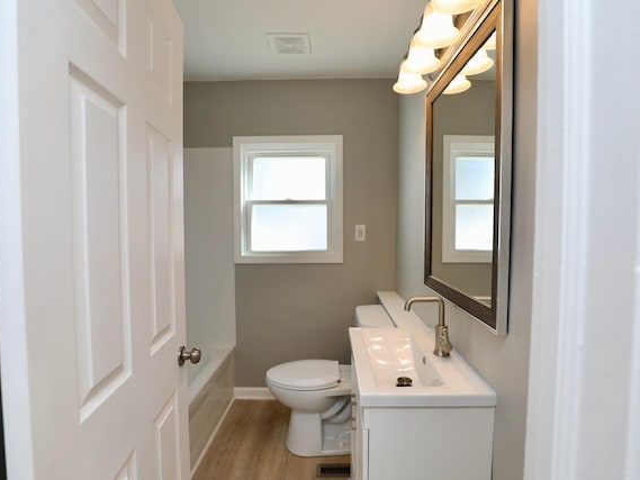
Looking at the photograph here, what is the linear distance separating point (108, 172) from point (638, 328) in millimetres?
828

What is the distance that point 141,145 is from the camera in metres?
0.81

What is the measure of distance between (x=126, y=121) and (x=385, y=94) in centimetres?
214

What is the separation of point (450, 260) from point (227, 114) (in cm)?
201

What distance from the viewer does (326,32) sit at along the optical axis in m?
1.91

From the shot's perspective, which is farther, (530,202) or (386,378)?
(386,378)

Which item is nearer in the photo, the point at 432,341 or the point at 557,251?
the point at 557,251

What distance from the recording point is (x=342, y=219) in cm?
256

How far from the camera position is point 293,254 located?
2.58 meters

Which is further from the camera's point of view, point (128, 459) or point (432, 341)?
point (432, 341)

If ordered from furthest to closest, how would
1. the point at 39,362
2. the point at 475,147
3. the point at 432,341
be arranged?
the point at 432,341, the point at 475,147, the point at 39,362

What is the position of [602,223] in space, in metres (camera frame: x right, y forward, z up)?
(0.27, 0.33, 0.02)

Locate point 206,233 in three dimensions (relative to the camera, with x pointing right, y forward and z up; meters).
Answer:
(-0.87, 2.63, 0.05)

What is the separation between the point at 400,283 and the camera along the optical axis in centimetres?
238

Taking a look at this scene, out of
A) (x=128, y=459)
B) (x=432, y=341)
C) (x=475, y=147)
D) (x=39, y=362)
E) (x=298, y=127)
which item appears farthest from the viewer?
(x=298, y=127)

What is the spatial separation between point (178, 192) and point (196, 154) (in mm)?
1680

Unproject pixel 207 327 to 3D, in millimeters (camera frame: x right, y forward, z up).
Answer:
(-863, 2625, -674)

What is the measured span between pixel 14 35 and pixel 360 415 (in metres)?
1.21

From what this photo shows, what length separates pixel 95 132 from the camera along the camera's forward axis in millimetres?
631

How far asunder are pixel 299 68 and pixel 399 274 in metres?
1.61

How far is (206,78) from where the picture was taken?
98.6 inches

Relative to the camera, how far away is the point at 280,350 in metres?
2.62

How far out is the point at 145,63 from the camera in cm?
84
